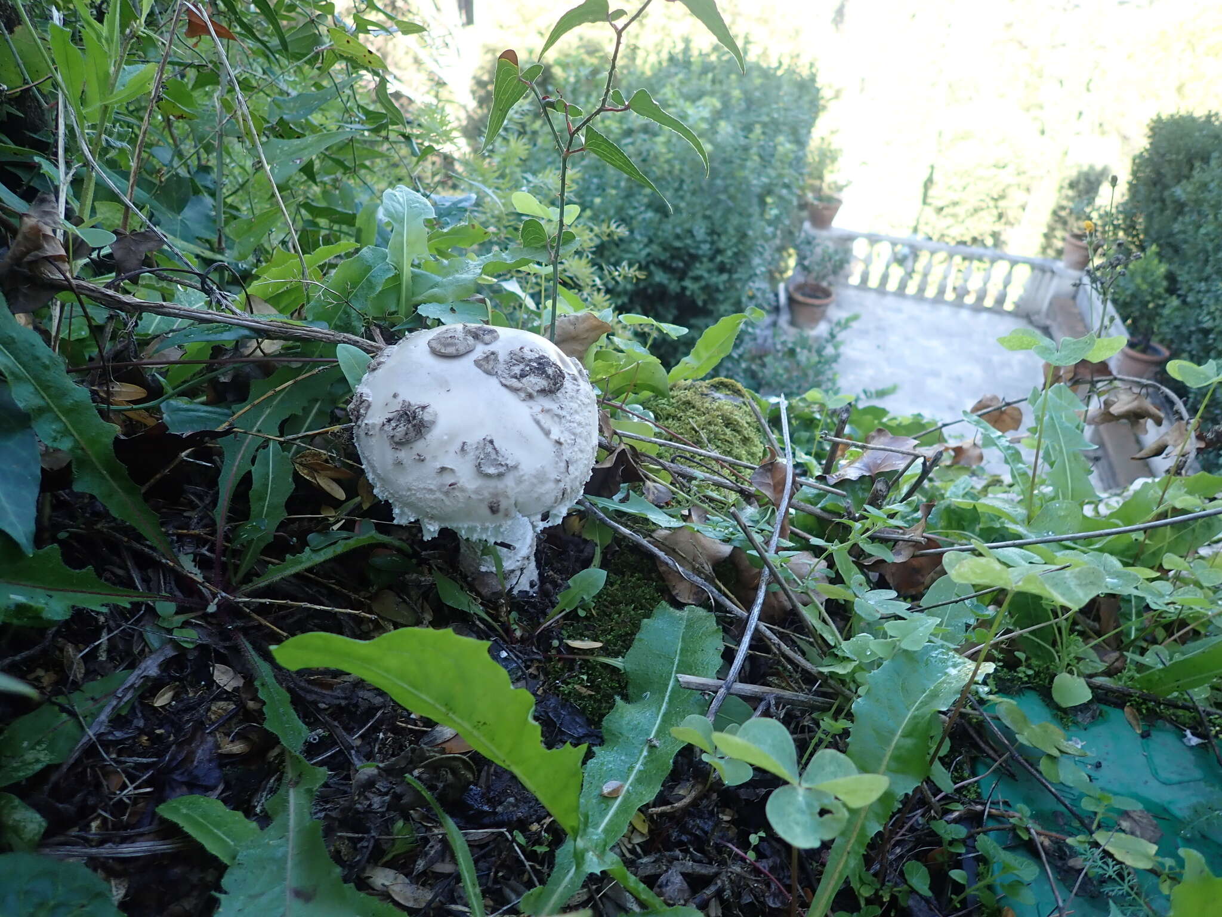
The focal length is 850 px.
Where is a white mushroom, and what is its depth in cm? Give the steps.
Pixel: (478, 439)
Edge pixels: (404, 339), (537, 586)
Span in the image = √((537 − 404)² + (586 − 339)²) = 281 px
Real span ≈ 10.9 cm
Distance = focal length × real span ÷ span in the image = 850 × 10.9 ÷ 281 = 33.0 cm
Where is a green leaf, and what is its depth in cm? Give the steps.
Pixel: (456, 701)
Edge pixels: (299, 634), (580, 777)
Span in the image = √((580 − 299)² + (777 − 634)²) = 315 px
Real span ≈ 9.5 cm
Distance = focal length × real span ÷ span in the image = 850 × 9.5 ÷ 315 = 25.6 cm
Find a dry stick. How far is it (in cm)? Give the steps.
Pixel: (207, 314)
Edge pixels: (40, 283), (383, 348)
Span in the image = √((383 − 40)² + (348 − 283)²) = 349 px
Real span ≈ 13.2 cm
Distance = focal length × real span ÷ span in the image = 850 × 13.2 ÷ 349 = 32.1 cm
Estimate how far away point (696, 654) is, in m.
0.340
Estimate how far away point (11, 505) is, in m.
0.271
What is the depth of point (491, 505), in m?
0.325
